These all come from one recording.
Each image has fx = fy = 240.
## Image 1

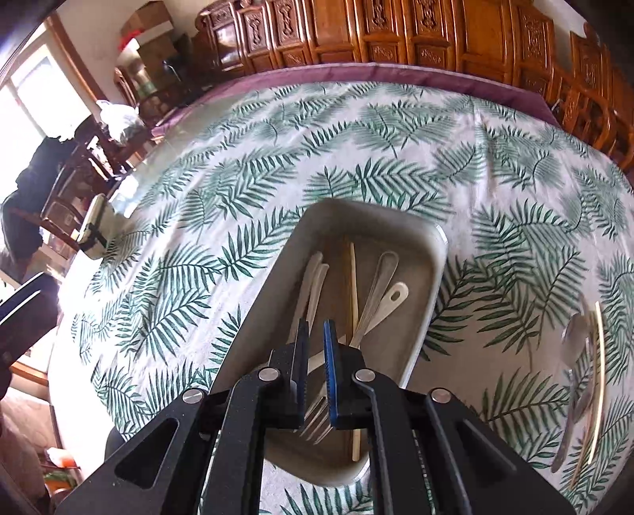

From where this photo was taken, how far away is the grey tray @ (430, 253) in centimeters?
19cm
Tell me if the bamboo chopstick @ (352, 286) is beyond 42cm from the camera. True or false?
false
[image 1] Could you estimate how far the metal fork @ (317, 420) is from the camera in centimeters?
17cm
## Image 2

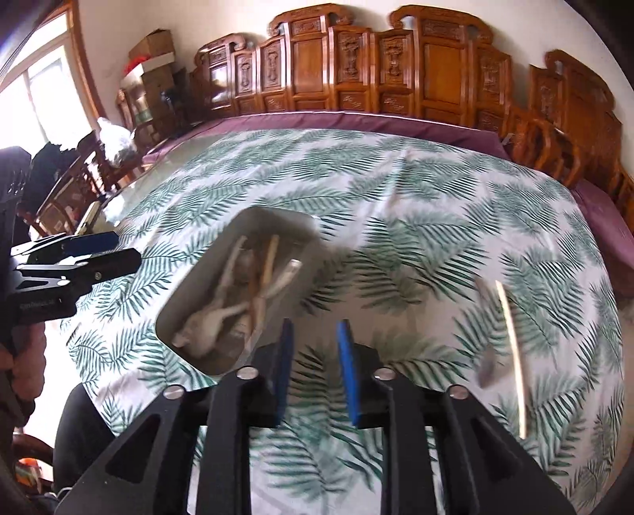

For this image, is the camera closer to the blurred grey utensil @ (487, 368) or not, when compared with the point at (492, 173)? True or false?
true
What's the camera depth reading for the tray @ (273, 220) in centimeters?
32cm
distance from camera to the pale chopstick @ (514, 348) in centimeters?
19cm
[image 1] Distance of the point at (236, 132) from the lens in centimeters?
45cm
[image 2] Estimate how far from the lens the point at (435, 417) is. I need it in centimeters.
6cm
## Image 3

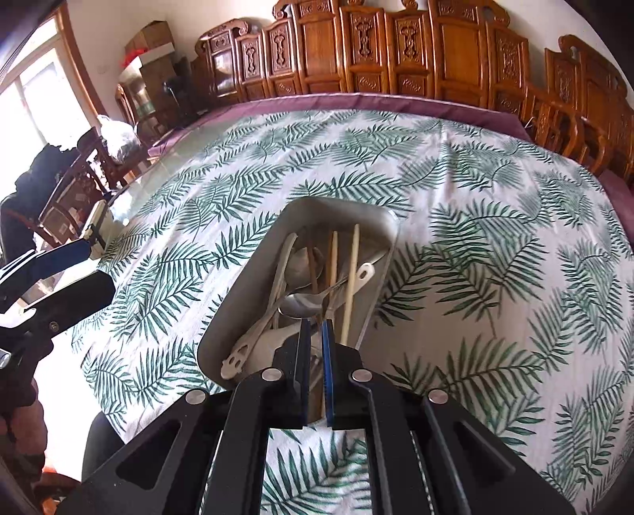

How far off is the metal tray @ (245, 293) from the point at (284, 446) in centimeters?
15cm
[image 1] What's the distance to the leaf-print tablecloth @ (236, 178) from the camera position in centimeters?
35cm
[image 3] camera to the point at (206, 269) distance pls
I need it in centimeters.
31cm
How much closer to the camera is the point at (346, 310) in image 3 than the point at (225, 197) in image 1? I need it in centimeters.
11cm
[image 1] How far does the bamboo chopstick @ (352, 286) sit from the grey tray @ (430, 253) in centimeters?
8cm
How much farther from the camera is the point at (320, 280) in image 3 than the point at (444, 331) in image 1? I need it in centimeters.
7cm
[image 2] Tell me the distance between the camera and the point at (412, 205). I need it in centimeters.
36cm
